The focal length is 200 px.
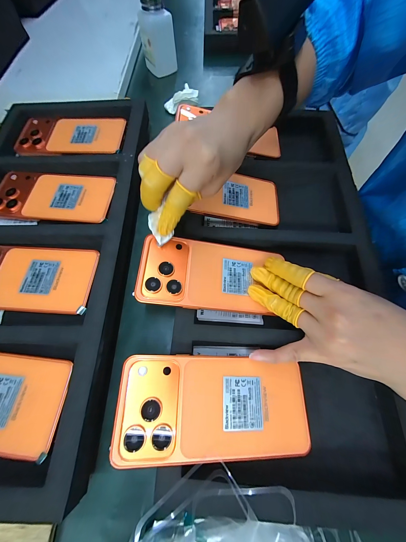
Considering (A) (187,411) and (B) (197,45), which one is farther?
(B) (197,45)

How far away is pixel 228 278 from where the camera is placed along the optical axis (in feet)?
0.702

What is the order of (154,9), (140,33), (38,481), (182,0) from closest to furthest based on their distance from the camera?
1. (38,481)
2. (154,9)
3. (140,33)
4. (182,0)

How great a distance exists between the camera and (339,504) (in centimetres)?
14.7

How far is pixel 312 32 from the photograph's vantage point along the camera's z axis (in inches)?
7.12

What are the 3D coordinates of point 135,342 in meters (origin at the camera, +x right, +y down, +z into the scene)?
(-0.076, 0.081, 0.224)

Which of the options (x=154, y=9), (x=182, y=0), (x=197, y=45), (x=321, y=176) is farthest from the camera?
(x=182, y=0)

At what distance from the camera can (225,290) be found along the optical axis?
20.8cm

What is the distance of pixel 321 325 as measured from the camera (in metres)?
0.169

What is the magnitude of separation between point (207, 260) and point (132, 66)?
18.11 inches

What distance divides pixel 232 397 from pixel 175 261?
0.135 metres

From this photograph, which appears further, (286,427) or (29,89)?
(29,89)

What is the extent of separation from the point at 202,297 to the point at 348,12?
0.283 meters

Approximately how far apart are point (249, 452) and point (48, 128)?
1.592 ft

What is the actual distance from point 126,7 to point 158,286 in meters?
0.671

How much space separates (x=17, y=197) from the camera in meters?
0.266

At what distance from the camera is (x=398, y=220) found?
18.8cm

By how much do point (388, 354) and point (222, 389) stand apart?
131 millimetres

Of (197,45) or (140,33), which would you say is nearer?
(140,33)

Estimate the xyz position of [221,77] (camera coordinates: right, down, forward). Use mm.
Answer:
(38, -403, 414)

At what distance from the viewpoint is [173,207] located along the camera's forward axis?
0.574ft

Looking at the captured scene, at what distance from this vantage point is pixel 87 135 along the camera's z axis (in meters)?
0.307

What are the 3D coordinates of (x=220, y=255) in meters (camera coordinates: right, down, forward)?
(0.019, -0.017, 0.222)
